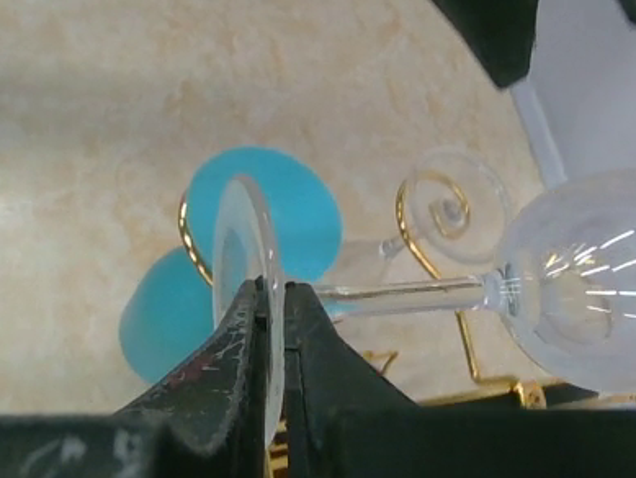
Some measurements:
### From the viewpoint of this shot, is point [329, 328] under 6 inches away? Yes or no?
Yes.

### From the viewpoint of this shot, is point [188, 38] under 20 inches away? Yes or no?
No.

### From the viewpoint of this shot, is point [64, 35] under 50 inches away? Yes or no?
Yes.

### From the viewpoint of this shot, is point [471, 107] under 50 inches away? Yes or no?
Yes.

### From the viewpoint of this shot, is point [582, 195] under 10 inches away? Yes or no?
Yes.

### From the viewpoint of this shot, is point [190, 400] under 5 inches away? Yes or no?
Yes.

